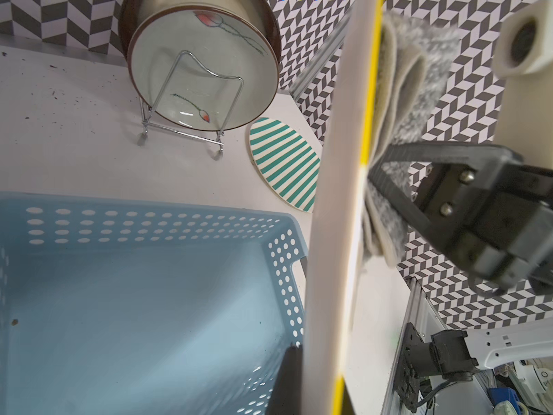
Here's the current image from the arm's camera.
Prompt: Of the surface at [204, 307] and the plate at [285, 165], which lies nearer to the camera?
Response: the surface at [204, 307]

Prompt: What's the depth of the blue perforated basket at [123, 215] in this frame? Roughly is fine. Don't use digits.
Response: twenty-four centimetres

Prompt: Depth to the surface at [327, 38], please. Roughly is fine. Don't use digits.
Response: sixty-six centimetres

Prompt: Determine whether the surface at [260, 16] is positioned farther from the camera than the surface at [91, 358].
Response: yes

